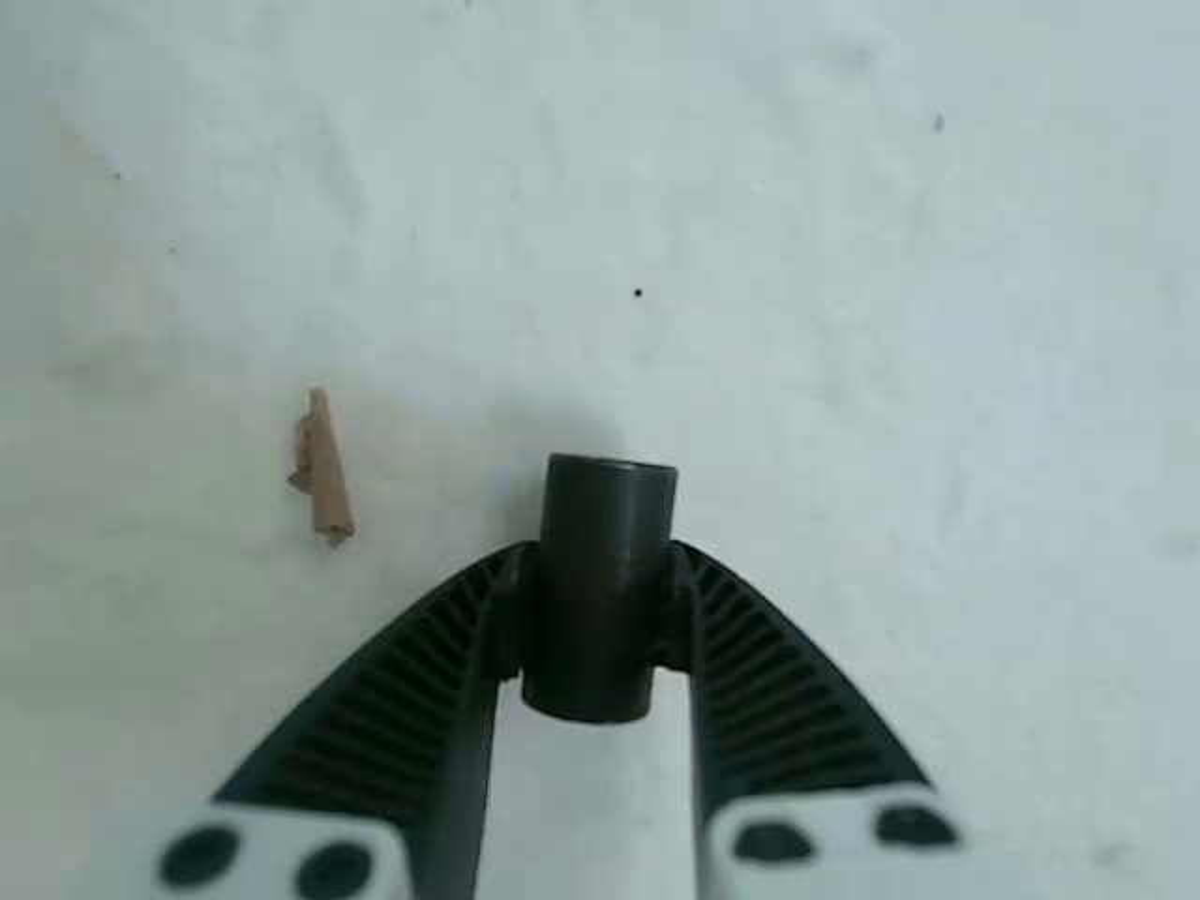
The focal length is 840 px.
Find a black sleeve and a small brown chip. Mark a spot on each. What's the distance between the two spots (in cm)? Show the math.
Black sleeve: at (604, 563), depth ≈ 11.4 cm
Small brown chip: at (321, 469), depth ≈ 12.1 cm
Gap in the image plane ≈ 4.2 cm
Depth gap = 12.1 − 11.4 = 0.7 cm
Total distance = √(gap in the image plane² + depth gap²) = √(4.2² + 0.7²) = 4.3 cm
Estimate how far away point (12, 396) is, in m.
0.117
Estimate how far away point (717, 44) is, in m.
0.120
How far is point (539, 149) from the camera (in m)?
0.120
